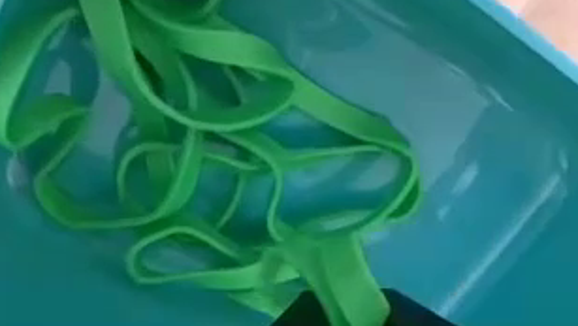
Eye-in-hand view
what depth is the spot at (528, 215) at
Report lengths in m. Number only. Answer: 0.169
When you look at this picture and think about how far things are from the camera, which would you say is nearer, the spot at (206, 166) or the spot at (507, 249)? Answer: spot at (206, 166)
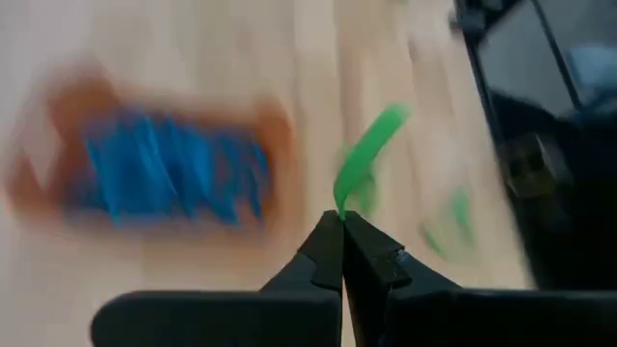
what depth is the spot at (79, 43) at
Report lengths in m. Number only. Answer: 0.263
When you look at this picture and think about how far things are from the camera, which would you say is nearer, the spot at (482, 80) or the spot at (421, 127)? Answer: spot at (421, 127)
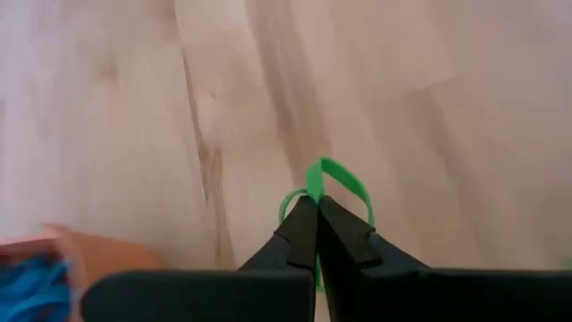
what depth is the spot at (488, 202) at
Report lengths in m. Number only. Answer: 0.126
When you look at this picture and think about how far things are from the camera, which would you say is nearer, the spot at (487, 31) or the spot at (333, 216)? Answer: spot at (333, 216)
